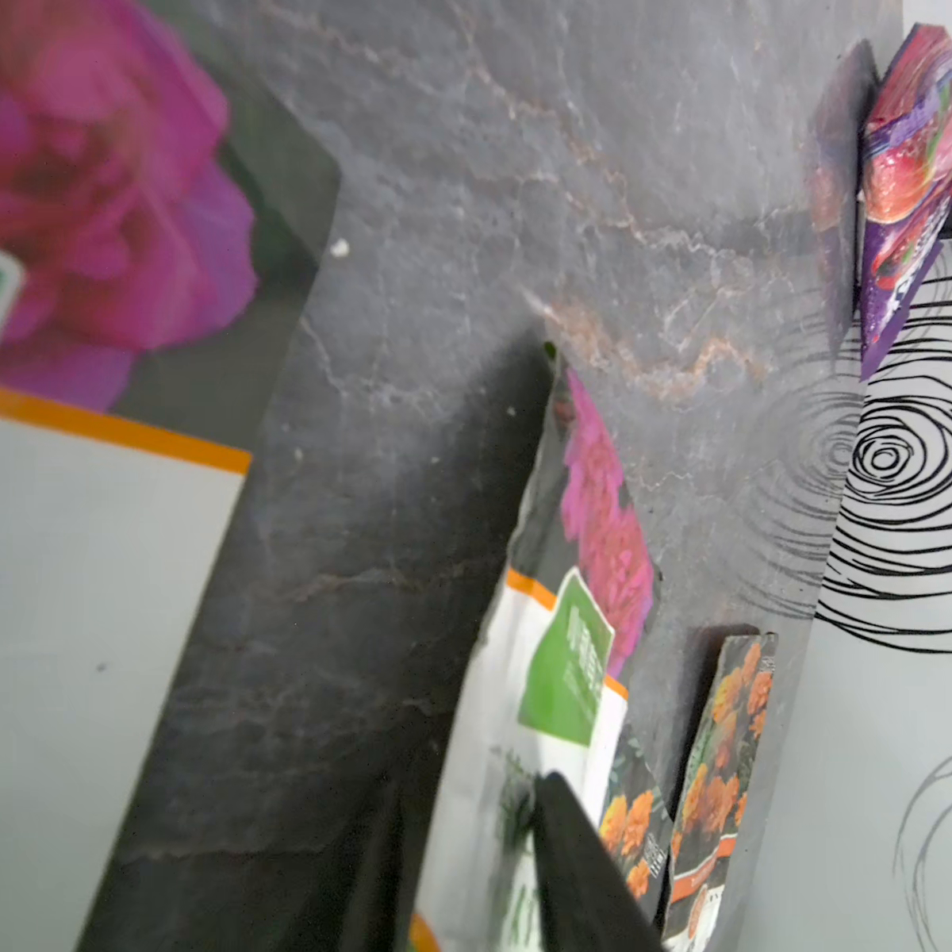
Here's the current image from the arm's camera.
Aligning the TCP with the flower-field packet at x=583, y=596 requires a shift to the right.
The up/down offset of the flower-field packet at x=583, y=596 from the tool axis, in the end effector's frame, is 23 mm up.
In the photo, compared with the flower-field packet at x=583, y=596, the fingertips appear lower.
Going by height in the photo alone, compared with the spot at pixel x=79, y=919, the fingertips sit higher.
